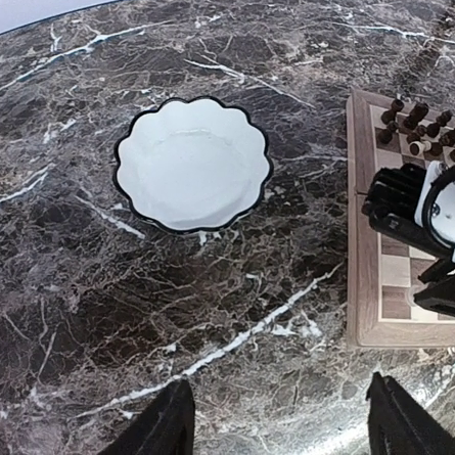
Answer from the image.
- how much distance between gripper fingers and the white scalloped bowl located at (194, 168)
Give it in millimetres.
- 270 mm.
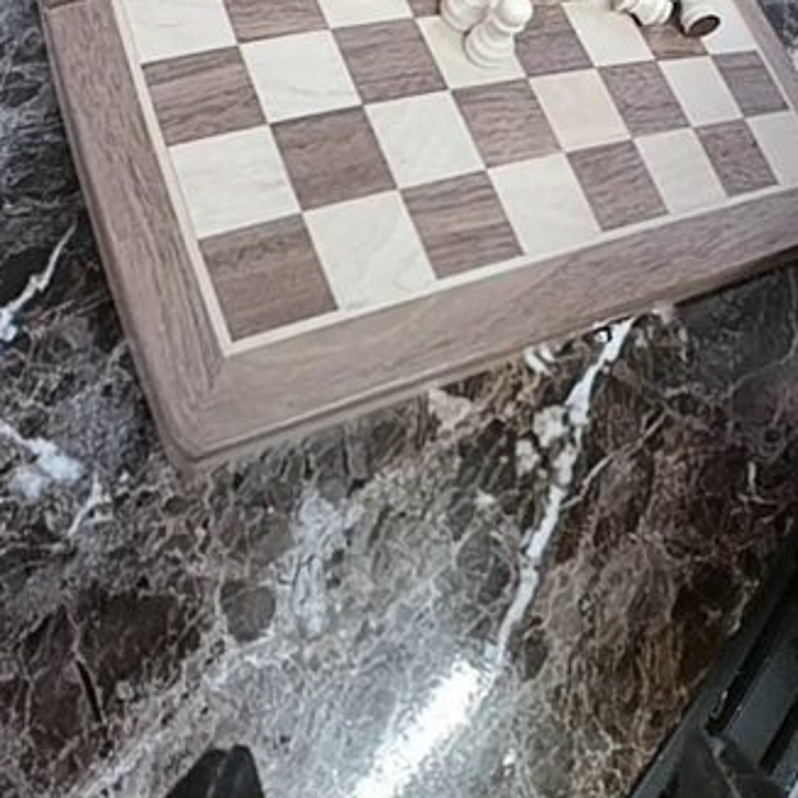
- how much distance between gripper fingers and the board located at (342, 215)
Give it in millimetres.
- 169 mm.
